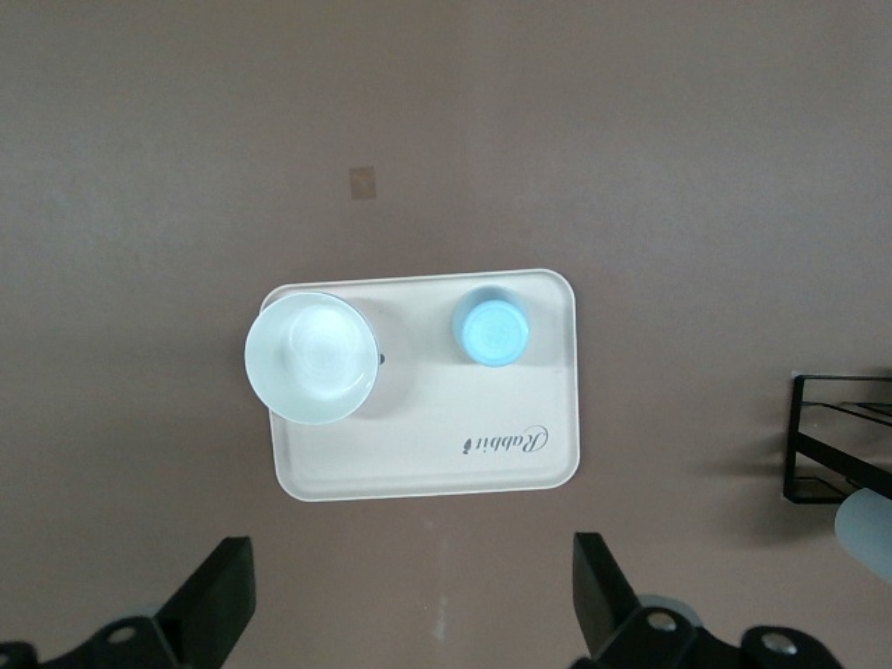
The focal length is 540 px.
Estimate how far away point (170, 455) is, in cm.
55.3
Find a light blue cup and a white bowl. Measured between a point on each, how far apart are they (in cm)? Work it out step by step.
Light blue cup: pixel (491, 329), depth ~ 42.3 cm
White bowl: pixel (312, 356), depth ~ 51.5 cm
Difference in the image plane ~ 16.5 cm
Depth difference = 51.5 - 42.3 = 9.2 cm
Total distance = sqrt(difference in the image plane**2 + depth difference**2) = sqrt(16.5**2 + 9.2**2) = 18.9 cm
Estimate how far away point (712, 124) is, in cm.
50.7
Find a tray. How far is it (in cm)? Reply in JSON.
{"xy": [418, 446], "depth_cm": 54.8}
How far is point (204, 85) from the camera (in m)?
0.506
